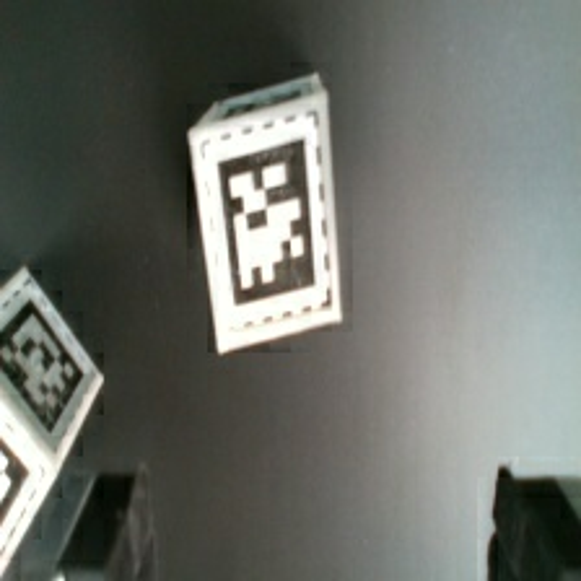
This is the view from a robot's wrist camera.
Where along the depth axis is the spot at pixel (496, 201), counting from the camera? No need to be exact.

13 centimeters.

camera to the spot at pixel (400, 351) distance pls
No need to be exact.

13 centimeters.

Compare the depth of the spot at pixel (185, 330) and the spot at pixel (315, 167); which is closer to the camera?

The spot at pixel (315, 167).

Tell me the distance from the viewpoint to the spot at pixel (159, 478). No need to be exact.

14 centimeters.

